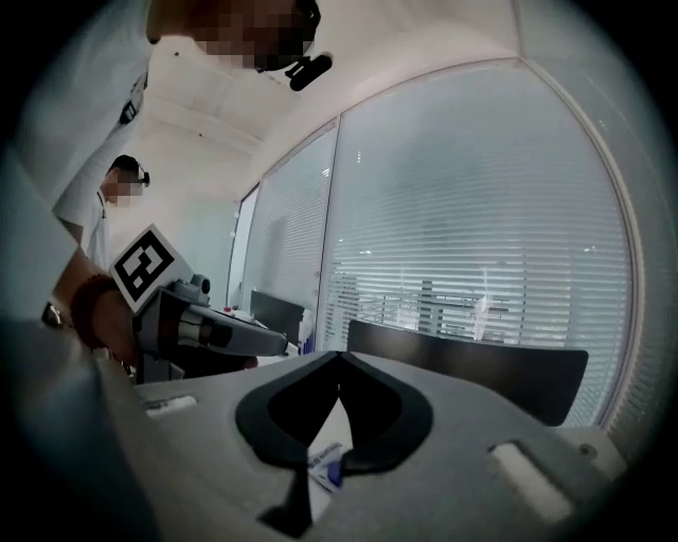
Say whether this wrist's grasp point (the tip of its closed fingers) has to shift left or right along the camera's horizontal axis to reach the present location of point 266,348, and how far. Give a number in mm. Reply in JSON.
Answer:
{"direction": "left", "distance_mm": 63}

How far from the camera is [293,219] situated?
0.975 m

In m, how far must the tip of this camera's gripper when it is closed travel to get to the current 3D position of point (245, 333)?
0.078

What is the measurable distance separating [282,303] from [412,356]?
29.60 inches

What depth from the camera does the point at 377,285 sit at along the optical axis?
22.73 inches

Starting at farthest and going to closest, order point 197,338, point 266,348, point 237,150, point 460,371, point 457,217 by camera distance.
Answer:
point 237,150
point 457,217
point 460,371
point 266,348
point 197,338

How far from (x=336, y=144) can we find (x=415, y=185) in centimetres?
61.1

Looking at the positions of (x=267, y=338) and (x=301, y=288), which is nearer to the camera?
(x=267, y=338)

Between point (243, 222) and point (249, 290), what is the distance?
42.83 inches

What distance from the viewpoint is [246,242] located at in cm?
165.8

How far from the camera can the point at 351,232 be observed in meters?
0.677

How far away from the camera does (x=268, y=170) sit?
144.1cm

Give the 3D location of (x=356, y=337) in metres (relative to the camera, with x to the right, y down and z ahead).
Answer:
(0.061, 0.244, 0.562)

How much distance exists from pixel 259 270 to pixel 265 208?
57.5 cm

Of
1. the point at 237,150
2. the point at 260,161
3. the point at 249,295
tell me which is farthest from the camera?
the point at 237,150

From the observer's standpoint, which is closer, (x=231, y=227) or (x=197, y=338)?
(x=197, y=338)

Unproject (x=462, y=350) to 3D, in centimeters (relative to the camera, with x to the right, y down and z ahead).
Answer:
(32.6, 21.3, 33.8)

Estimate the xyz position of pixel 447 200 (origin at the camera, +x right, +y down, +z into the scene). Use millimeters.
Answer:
(343, -225, 430)

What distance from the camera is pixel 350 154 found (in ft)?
2.375

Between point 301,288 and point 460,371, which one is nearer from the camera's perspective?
point 460,371

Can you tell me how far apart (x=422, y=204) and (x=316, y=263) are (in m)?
0.537

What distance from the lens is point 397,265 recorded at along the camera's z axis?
0.531m

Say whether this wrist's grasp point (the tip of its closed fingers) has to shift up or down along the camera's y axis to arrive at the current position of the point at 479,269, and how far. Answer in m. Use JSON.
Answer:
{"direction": "up", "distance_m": 0.057}

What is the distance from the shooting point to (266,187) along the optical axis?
1.390 m

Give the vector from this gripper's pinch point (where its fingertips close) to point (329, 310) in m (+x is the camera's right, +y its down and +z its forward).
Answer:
(-0.038, 0.128, 0.606)

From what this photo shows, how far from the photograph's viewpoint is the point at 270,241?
1157 mm

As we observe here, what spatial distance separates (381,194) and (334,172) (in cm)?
36.0
